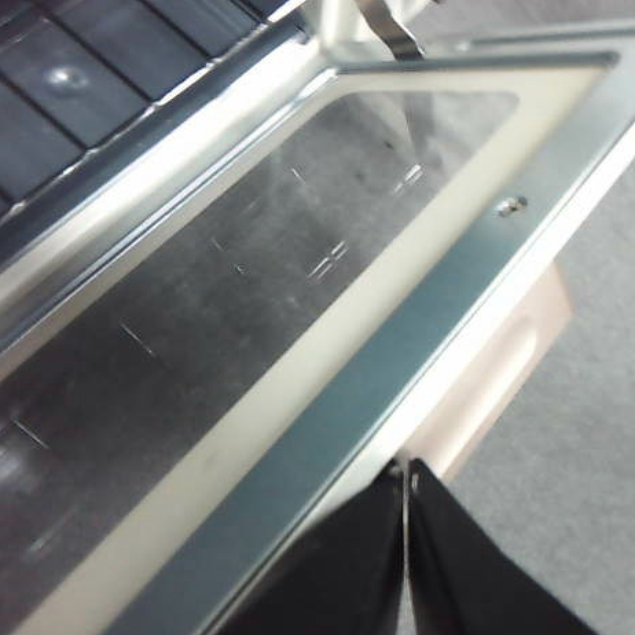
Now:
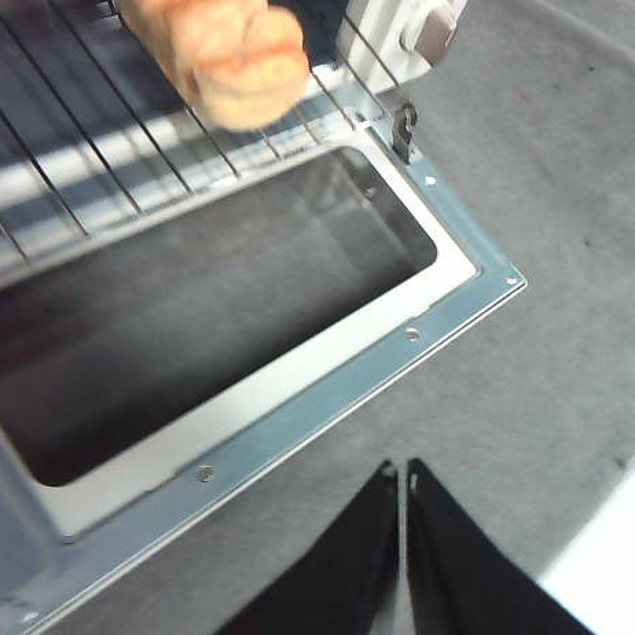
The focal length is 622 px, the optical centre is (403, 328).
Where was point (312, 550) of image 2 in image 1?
on the gripper
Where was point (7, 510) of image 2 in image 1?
out of view
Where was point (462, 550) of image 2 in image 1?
on the gripper
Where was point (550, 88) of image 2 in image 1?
out of view
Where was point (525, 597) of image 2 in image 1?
on the gripper
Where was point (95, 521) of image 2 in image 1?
out of view
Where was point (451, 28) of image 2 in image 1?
out of view
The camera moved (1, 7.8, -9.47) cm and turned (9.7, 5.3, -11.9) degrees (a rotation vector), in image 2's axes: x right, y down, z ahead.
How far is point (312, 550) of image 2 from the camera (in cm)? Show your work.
In image 1: it moves with the camera, so can't triangulate
Estimated depth ≈ 8.6 cm
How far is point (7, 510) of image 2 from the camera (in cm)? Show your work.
In image 1: out of view, so can't triangulate
Estimated depth ≈ 22.6 cm
